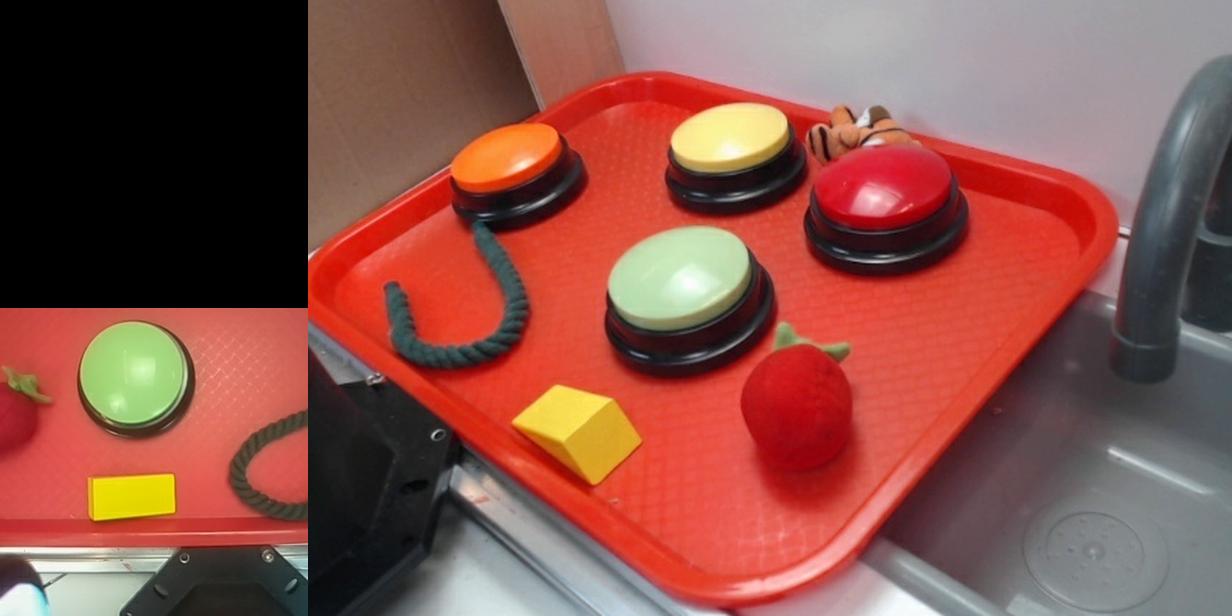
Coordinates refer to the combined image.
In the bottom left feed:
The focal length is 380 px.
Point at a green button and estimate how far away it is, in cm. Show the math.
Position in the image: (134, 375)
Opposite edges: (78, 379), (194, 379)
Span in the image = 194 - 78 = 116 px
Real span: about 8.0 cm
Depth = focal length * real span / span in the image = 380 * 8.0 / 116 = 26.2 cm
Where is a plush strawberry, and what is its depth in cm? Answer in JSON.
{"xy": [0, 415], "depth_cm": 24.9}
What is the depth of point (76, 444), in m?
0.284
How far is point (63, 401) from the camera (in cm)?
28.6
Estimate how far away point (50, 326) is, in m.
0.290
